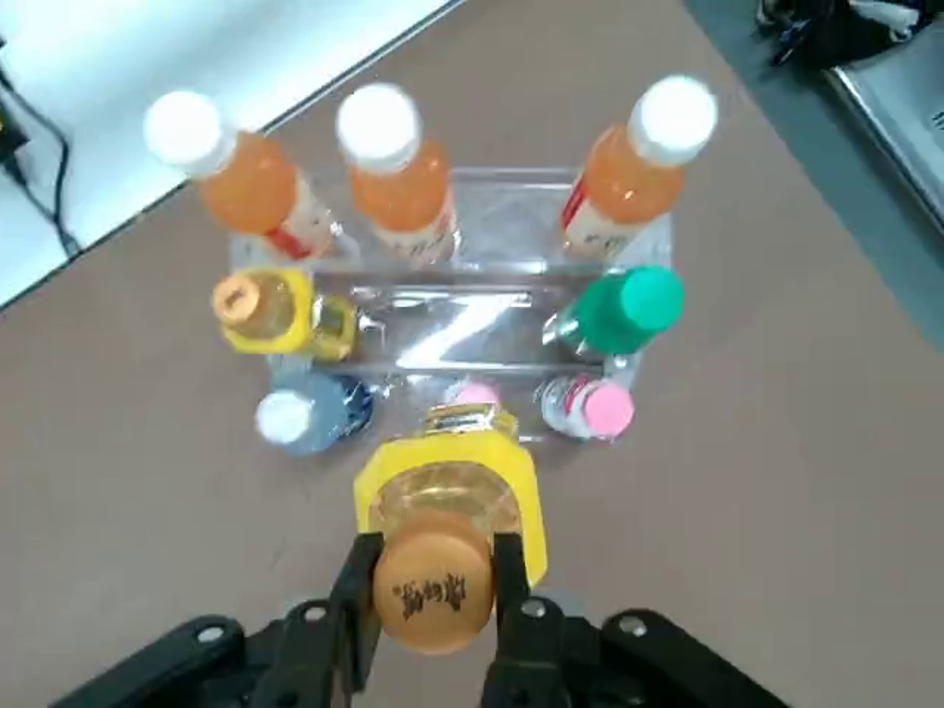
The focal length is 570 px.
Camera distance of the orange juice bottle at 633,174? From the viewpoint of this photo, the orange juice bottle at 633,174 is 32.7 cm away.
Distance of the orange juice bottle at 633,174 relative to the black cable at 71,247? The segment joining the black cable at 71,247 and the orange juice bottle at 633,174 has a length of 66.0 cm.
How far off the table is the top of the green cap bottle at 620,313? The top of the green cap bottle at 620,313 is 30.2 cm above the table.
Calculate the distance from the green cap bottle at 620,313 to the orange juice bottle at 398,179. The Euclidean distance from the green cap bottle at 620,313 to the orange juice bottle at 398,179 measures 16.5 cm.
